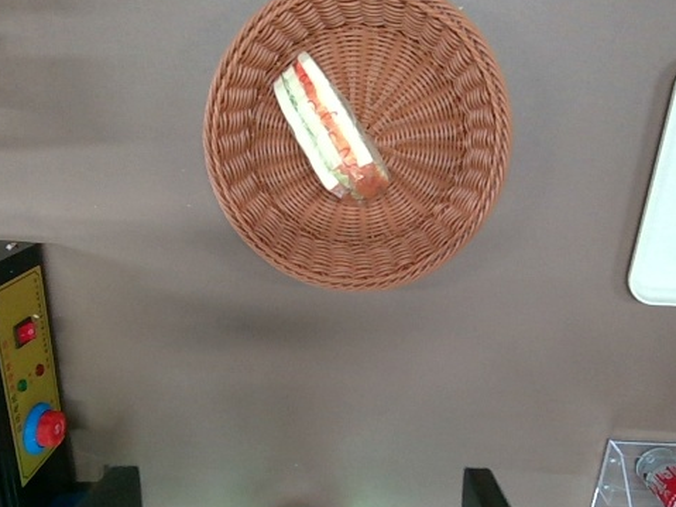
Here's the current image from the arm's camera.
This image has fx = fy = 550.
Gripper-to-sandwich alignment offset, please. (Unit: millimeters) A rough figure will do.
2 mm to the right; 148 mm up
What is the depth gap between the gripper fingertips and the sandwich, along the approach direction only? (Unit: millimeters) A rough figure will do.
336 mm
